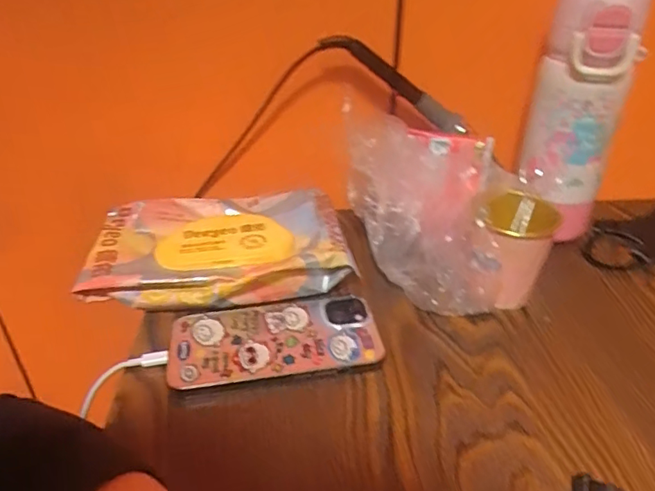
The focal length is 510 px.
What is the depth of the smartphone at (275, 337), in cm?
37.6
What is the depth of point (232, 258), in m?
0.42
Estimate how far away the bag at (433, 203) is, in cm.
41.9
